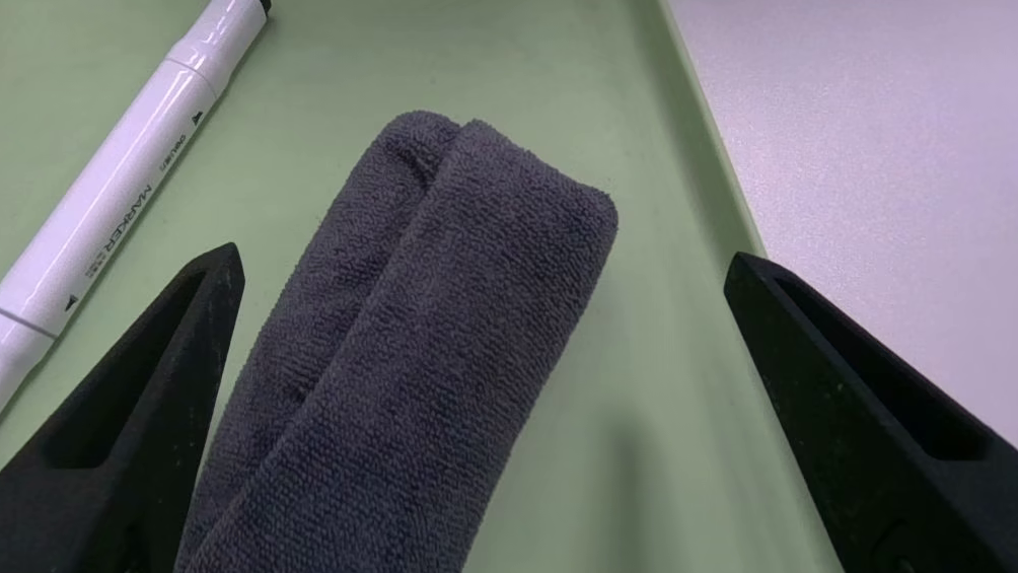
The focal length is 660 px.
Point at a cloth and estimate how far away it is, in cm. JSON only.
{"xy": [408, 346], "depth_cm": 12.1}
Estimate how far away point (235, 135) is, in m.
0.191
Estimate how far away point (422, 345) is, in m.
0.122
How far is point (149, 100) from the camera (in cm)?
17.7
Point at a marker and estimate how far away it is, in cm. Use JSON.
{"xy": [103, 203], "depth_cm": 16.8}
